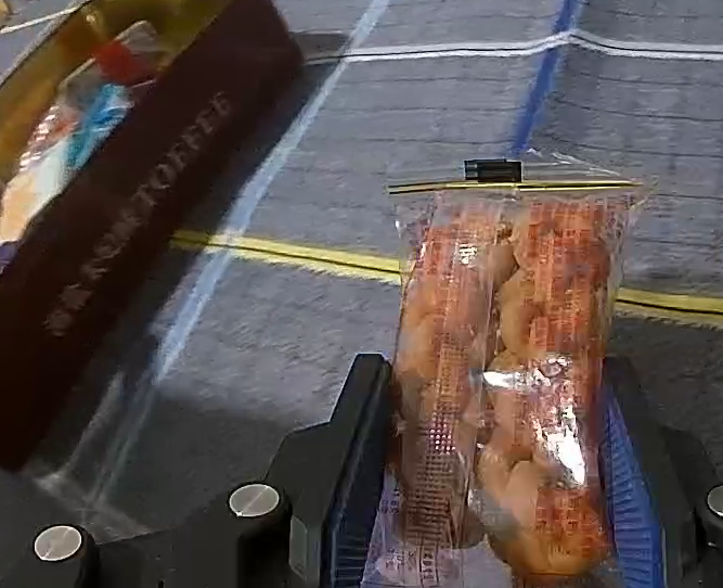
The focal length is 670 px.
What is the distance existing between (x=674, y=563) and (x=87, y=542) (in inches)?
2.70

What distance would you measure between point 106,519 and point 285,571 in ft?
0.503

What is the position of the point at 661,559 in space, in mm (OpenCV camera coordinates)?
(33, 32, 67)

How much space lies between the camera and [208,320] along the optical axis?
9.06 inches

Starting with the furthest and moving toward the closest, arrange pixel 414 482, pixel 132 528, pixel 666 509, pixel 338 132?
pixel 338 132
pixel 132 528
pixel 414 482
pixel 666 509

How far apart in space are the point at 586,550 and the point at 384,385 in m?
0.041

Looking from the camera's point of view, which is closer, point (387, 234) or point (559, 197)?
point (559, 197)

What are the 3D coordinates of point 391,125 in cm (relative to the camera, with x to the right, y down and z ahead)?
(1.1, -6.4, 24.9)

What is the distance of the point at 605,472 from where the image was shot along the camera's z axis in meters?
0.096

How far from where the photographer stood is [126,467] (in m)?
0.208

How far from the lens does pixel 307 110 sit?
27.9cm

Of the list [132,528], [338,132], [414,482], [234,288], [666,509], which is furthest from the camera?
[338,132]

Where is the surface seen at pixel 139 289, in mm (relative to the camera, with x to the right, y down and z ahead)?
(-89, 0, 258)

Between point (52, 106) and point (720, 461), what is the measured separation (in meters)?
0.392

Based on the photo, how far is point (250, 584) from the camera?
0.229 feet

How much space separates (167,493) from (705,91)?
21.7cm

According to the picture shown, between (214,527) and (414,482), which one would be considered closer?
(214,527)

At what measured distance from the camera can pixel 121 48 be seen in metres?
0.319

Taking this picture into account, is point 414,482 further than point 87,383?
No

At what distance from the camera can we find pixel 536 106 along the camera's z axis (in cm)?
22.1

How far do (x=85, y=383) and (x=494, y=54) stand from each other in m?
0.206

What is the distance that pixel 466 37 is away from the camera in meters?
0.264

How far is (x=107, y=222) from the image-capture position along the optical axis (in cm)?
24.3
